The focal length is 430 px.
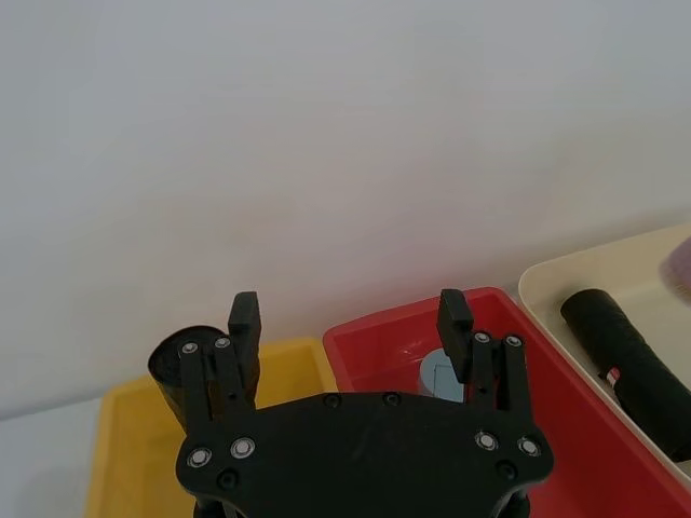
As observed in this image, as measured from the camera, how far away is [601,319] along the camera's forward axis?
0.435 m

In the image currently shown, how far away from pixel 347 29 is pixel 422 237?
20.2 centimetres

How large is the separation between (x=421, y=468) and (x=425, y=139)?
30.8cm

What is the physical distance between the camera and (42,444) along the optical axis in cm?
39.4

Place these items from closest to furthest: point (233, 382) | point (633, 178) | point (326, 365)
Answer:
1. point (233, 382)
2. point (326, 365)
3. point (633, 178)

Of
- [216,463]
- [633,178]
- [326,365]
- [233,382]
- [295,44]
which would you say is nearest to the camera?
[216,463]

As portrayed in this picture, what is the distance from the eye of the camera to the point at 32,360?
0.386 meters

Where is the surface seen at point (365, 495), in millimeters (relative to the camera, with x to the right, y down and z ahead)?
(5, 51, 91)

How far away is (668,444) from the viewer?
13.76 inches

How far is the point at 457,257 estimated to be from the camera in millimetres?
452

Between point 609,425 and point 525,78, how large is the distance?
282mm

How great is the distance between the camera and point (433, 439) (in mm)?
103

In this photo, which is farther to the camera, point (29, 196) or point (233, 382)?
point (29, 196)

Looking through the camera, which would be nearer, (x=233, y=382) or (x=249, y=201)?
(x=233, y=382)

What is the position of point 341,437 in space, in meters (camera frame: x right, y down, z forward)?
(-0.001, 0.043, 0.103)

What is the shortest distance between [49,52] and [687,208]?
26.64 inches

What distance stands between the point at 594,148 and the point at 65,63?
0.461 m

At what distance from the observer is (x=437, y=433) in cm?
10.5

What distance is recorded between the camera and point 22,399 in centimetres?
40.7

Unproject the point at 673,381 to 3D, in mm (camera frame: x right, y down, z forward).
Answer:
(291, 107, 373)

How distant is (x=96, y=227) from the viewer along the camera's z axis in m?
0.330

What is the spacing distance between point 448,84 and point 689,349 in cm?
39.2

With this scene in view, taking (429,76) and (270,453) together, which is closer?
(270,453)
